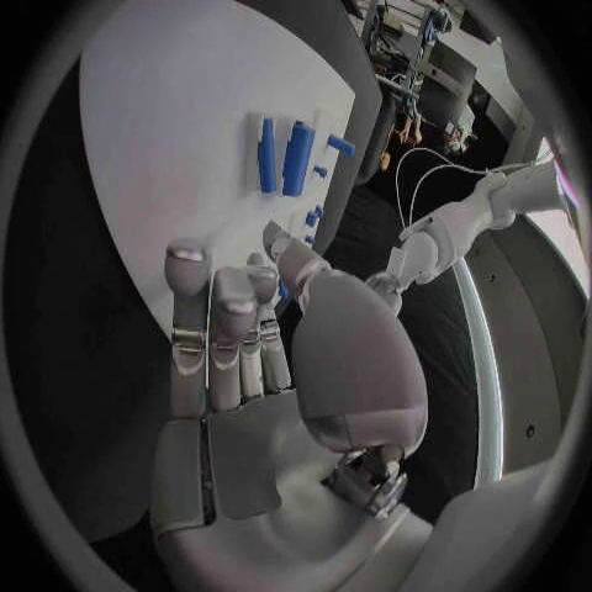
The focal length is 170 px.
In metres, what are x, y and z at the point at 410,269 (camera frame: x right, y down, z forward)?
(0.249, -0.045, 0.296)

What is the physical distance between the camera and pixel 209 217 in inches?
4.82

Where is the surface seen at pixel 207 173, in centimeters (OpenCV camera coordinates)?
(-6.1, -7.2, 10.0)

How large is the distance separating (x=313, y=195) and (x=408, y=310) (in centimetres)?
140.6

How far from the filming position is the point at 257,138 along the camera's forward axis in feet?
0.393

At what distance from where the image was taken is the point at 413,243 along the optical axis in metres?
0.288

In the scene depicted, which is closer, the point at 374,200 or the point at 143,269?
the point at 143,269

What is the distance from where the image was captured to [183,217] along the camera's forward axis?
0.100 m

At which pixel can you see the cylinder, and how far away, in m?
(297,157), 0.140 m

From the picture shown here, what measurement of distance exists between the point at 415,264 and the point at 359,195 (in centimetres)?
241.1

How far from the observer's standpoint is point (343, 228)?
159.8cm

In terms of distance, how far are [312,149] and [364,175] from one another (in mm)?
1400

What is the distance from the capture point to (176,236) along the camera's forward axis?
10.3cm

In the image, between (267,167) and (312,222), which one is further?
(312,222)

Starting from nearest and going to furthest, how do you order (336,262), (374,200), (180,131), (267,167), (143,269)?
(180,131) < (143,269) < (267,167) < (336,262) < (374,200)

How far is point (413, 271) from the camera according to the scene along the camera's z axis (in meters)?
0.290

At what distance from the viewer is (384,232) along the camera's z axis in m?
1.824

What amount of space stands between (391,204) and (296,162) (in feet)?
10.702
